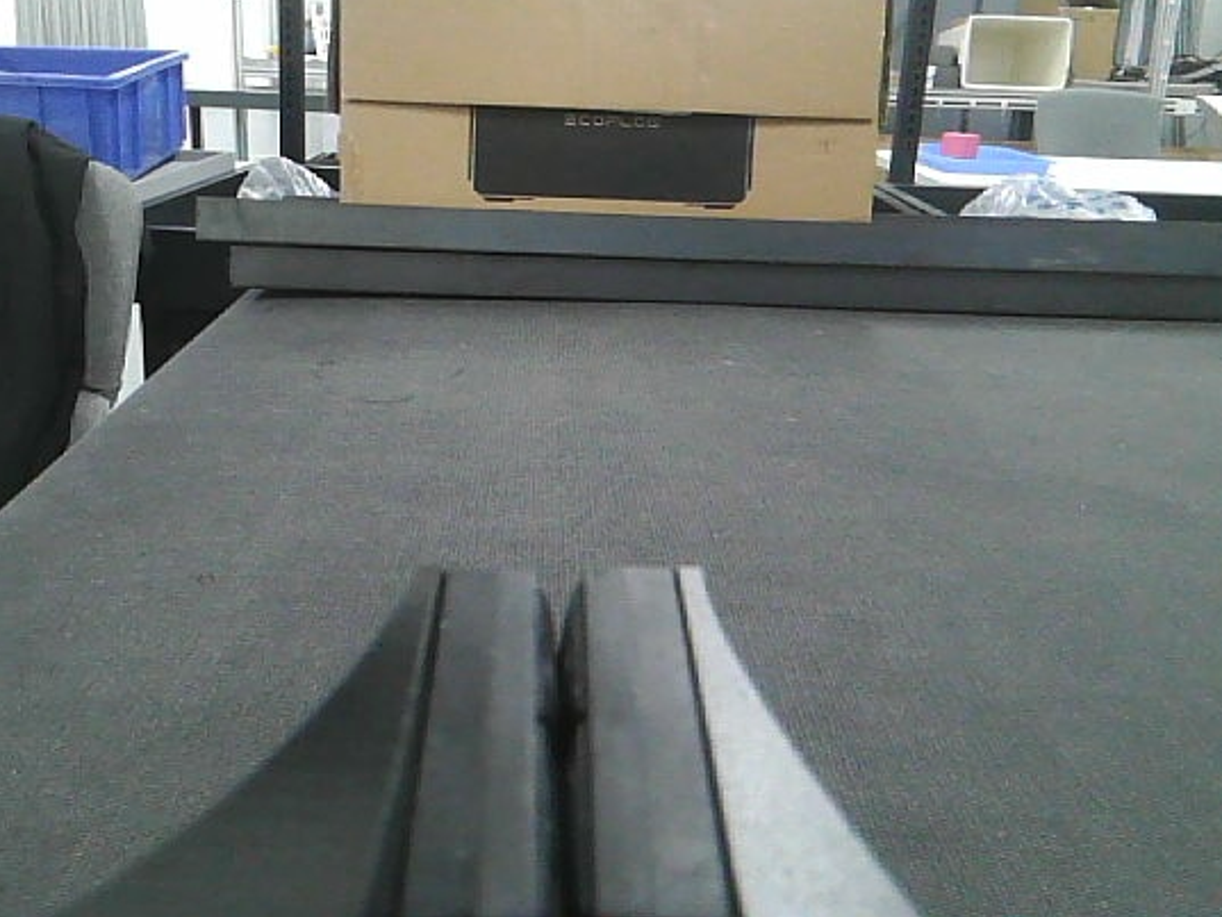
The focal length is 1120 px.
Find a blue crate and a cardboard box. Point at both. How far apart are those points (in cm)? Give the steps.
Blue crate: pixel (44, 96), depth ≈ 139.1 cm
Cardboard box: pixel (611, 78), depth ≈ 92.3 cm
Offset across the image ≈ 67.0 cm
Depth offset = 139.1 - 92.3 = 46.8 cm
Total distance = √(offset across the image² + depth offset²) = √(67.0² + 46.8²) = 81.7 cm
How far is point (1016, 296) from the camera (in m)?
0.940
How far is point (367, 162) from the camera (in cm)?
92.9
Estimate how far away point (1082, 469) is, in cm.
61.7
